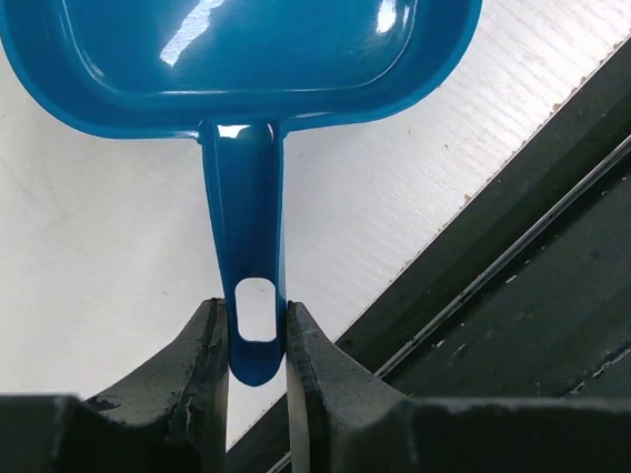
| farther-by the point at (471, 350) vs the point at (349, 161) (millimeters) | 31 |
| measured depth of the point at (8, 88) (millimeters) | 204 |
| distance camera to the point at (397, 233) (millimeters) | 213 |
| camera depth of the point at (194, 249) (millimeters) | 226 |
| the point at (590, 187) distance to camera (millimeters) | 204 |
